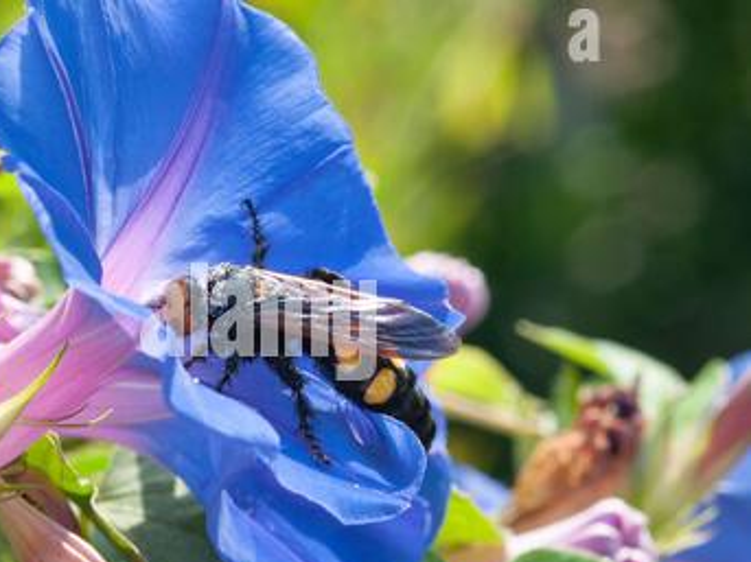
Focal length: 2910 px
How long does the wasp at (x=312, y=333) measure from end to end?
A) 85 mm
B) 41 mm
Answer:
B
